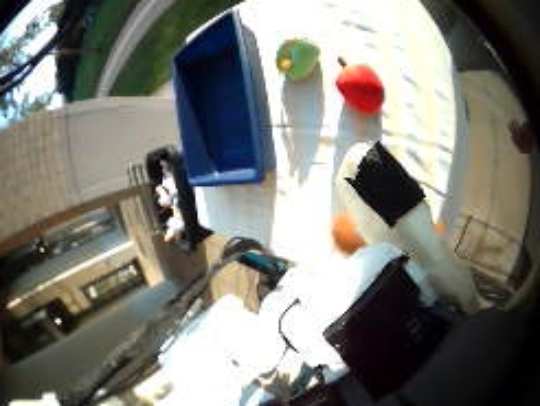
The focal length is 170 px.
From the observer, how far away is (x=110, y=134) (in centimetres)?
89.8

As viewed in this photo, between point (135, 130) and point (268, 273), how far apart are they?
152.3 centimetres

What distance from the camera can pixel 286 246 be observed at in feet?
1.402

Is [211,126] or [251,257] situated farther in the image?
[251,257]

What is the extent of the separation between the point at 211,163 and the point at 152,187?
0.631 m

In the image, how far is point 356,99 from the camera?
22.7 cm

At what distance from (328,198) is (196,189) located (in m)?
0.443

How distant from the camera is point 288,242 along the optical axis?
0.421 metres

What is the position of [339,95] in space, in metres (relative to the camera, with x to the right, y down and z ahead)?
(0.135, -0.202, 0.278)

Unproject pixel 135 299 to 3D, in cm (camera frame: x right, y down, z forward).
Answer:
(-327.6, 237.7, 282.3)

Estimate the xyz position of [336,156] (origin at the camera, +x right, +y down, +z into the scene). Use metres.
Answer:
(0.130, -0.089, 0.314)

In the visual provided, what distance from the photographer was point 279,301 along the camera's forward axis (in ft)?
1.105

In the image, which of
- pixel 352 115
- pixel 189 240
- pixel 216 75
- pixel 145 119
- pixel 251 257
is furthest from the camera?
pixel 145 119

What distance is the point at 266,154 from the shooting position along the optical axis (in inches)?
13.15

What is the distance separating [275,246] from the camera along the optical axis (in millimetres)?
447

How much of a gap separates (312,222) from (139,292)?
485.9 centimetres

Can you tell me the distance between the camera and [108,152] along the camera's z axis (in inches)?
35.61

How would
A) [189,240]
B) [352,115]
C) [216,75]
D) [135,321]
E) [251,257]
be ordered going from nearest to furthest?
[352,115] < [216,75] < [251,257] < [189,240] < [135,321]

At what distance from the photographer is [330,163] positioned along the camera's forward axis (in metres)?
0.323

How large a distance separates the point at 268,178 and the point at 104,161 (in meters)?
1.376

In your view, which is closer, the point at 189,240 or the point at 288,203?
the point at 288,203

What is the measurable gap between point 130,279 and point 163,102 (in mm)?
4859
